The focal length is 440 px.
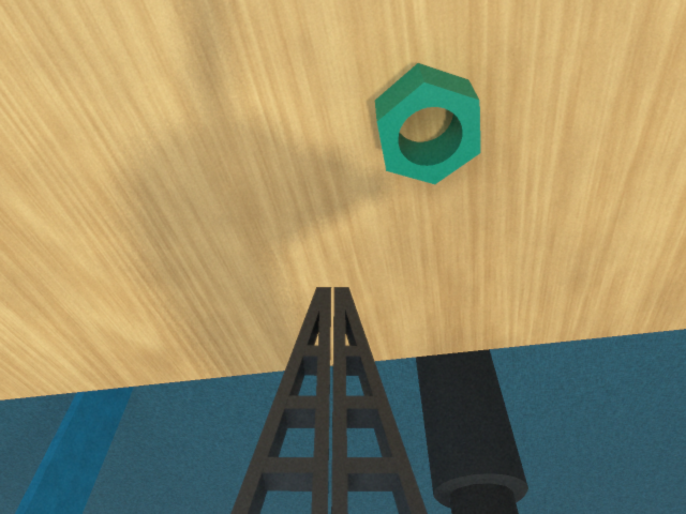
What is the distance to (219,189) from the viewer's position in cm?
21.4

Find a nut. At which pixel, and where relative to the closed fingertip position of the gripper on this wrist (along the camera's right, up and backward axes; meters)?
[441,148], offset (0.045, 0.059, -0.045)

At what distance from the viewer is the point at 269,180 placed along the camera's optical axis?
0.211m

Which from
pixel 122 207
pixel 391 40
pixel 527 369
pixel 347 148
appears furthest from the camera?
pixel 527 369

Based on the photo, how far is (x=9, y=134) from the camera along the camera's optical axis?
7.72 inches

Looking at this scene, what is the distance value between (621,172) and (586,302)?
9.2cm

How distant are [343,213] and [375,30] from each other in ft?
0.284

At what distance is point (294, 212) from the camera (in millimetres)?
223

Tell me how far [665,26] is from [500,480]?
14.69 inches

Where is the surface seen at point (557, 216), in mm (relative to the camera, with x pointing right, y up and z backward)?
(109, 20, -223)

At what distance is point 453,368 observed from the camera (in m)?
0.480

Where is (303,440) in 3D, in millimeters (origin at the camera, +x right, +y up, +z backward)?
(-189, -887, -2122)

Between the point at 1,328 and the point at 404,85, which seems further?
the point at 1,328

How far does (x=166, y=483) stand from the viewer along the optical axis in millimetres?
2507

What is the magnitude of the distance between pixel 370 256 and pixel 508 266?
3.07 inches

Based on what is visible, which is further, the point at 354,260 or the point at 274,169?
the point at 354,260

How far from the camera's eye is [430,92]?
6.31 inches

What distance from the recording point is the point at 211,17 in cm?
16.3
